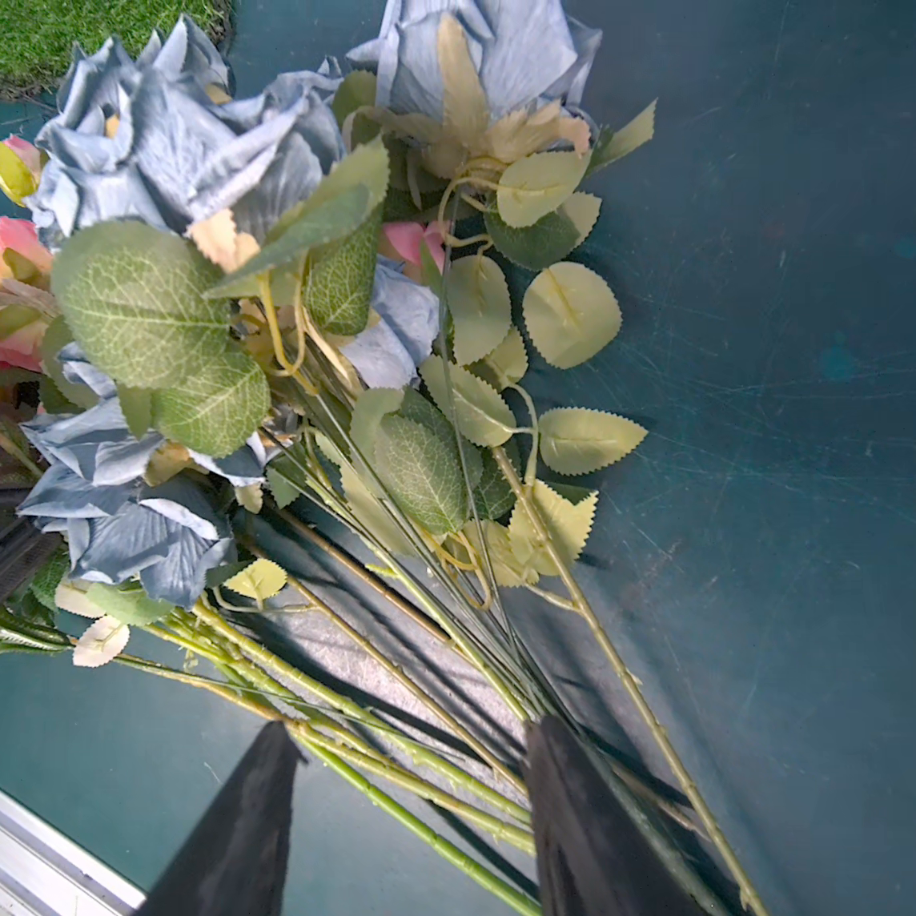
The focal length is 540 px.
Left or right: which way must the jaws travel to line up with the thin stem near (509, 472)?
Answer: right
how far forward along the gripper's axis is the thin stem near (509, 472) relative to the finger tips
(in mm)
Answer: 134 mm
